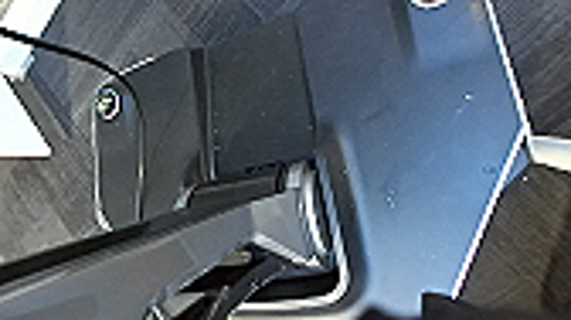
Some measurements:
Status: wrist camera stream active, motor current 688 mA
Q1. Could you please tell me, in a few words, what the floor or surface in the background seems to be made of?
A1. Wood or wood-look planks

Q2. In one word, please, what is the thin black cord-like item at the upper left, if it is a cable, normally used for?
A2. Connecting

Q3. How much larger is the depth of the spot at 151,100 than that of the spot at 409,154, in m? A rough figure will do.
A3. Approximately 0.16 metres

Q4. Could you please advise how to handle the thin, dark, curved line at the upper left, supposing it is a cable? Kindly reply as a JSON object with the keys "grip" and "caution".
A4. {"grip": "hold it lightly without pinching", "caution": "avoid pulling it hard or bending it sharply"}

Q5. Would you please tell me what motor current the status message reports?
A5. 688 mA

